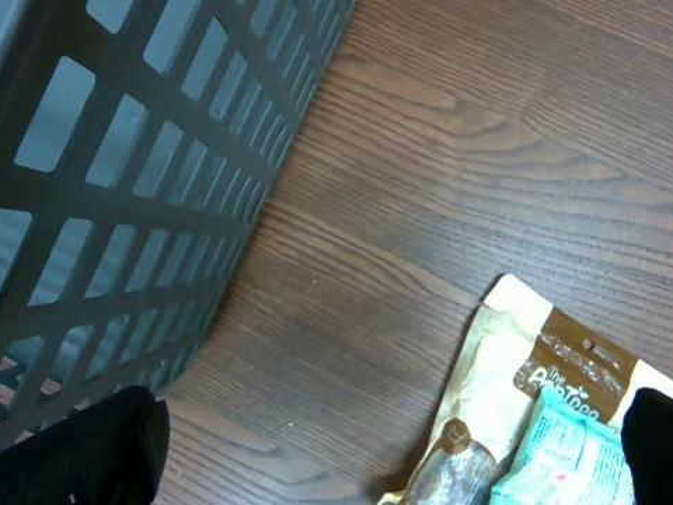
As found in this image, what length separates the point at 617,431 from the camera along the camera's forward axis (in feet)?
0.933

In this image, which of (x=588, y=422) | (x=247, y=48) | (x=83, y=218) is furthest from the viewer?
(x=588, y=422)

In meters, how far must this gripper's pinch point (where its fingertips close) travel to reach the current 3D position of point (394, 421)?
0.248

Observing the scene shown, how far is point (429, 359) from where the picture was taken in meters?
0.322

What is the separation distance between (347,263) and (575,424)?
0.186 meters

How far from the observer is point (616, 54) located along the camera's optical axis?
31.1 cm

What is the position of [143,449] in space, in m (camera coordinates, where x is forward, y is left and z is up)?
(0.092, 0.037, -0.038)

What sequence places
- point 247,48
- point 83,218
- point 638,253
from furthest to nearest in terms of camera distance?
point 638,253 → point 247,48 → point 83,218

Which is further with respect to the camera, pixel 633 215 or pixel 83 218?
pixel 633 215

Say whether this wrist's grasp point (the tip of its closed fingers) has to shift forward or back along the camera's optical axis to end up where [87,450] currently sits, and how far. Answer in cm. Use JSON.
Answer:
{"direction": "back", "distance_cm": 1.8}

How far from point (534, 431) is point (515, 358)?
0.047 m

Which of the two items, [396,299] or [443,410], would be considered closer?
[443,410]

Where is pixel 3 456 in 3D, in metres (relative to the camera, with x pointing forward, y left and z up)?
(0.068, 0.047, -0.029)

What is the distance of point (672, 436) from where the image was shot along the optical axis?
0.073 metres

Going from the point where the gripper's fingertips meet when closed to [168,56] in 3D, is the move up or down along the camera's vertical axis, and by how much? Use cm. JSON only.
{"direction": "up", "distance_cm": 9.7}

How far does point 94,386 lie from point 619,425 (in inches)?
12.19

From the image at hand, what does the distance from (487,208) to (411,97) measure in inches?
3.90

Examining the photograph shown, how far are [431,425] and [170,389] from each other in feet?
0.637

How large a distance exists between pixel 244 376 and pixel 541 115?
11.40 inches

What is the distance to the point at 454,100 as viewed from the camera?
0.328 m

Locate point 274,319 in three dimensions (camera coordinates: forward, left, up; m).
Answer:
(0.341, 0.045, -0.049)

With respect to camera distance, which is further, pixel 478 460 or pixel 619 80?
pixel 619 80

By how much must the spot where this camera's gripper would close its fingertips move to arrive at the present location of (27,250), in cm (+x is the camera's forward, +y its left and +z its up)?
(3.5, 9.1, 3.5)

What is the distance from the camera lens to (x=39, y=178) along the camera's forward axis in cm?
12.2

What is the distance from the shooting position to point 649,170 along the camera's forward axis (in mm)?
303

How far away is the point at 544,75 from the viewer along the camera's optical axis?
1.044ft

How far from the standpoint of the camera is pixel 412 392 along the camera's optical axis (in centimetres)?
32.3
